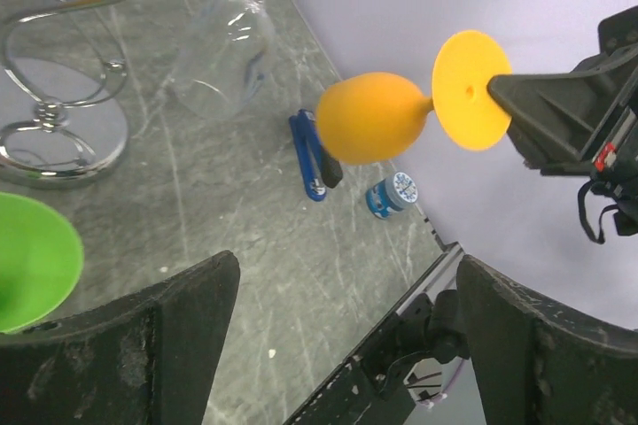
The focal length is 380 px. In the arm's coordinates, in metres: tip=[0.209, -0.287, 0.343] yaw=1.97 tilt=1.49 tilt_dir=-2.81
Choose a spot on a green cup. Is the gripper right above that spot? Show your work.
Green cup: pixel (35, 250)
Where the gripper would land: (129, 373)
Gap right in the picture ≈ -0.103 m
Gap up in the picture ≈ 0.051 m
Picture right, in the arm's axes = (cos(yaw), sin(yaw)) = (cos(1.97), sin(1.97)) = (-0.389, 0.921)
Picture up, in the arm's axes = (-sin(yaw), cos(yaw)) = (-0.921, -0.389)
Move = gap right · picture right + gap up · picture up = -0.103 · (-0.389, 0.921) + 0.051 · (-0.921, -0.389) = (-0.007, -0.115) m
Goal = tip + move = (0.209, -0.287) + (-0.007, -0.115) = (0.202, -0.402) m
Length of the move = √((-0.007)² + (-0.115)²) = 0.115 m
Lined up (within 0.02 m)? 0.115 ≥ 0.02, so no
